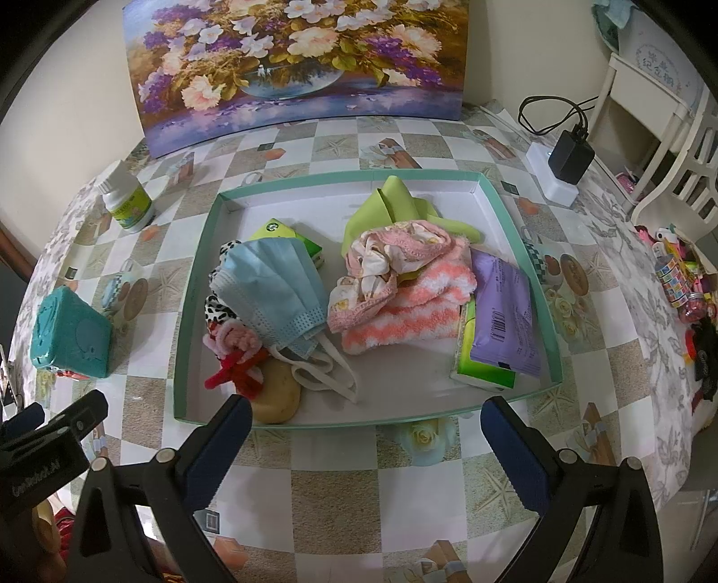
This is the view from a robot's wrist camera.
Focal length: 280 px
What's the z-distance of the teal tray located at 189,314 from the camera?

198 mm

Say whether the point at 451,207 is located less than 100 mm from the camera that shot this. Write 1 for yes and 0 for no.

0

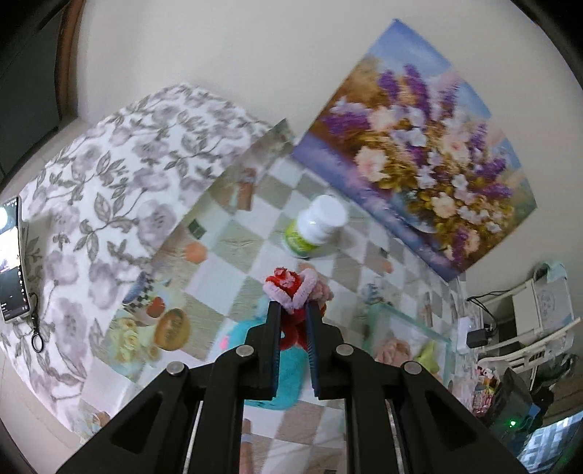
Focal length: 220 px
What's the z-distance of the point at 290,329 from the camera?

113 mm

Say whether the point at 241,325 is located less than 80 mm from the camera that shot this. Write 1 for yes and 0 for no.

0

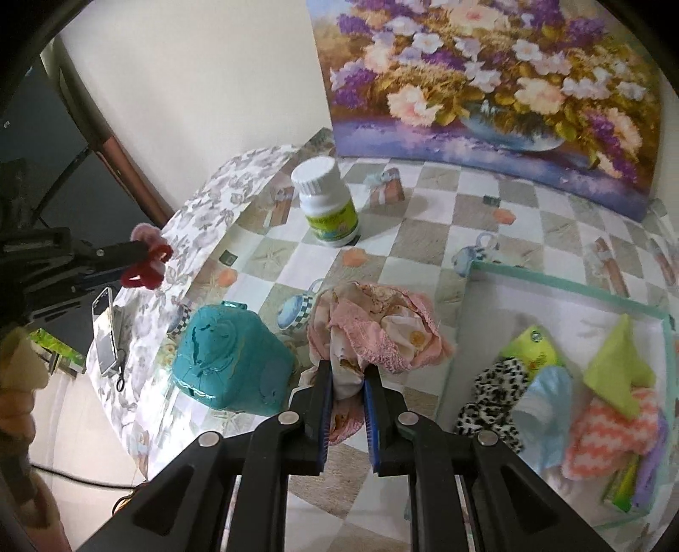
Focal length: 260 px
What's the z-distance of the pale blue cloth located at 545,403 from the camera?

120 mm

Say whether the green packet located at 530,344 is located less than 100 mm from the camera that shot this. Write 1 for yes and 0 for no.

0

